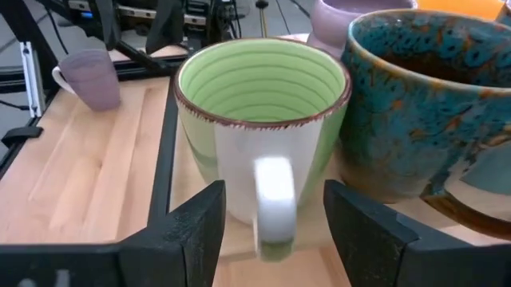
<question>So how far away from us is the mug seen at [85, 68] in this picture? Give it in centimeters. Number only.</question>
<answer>45.7</answer>
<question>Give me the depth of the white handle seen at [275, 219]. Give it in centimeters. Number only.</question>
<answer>10.3</answer>
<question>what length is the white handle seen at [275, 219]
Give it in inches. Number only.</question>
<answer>1.8</answer>
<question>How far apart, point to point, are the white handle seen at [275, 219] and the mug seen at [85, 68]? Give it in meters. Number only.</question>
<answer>0.498</answer>
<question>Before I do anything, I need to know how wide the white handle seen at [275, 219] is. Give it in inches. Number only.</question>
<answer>0.6</answer>
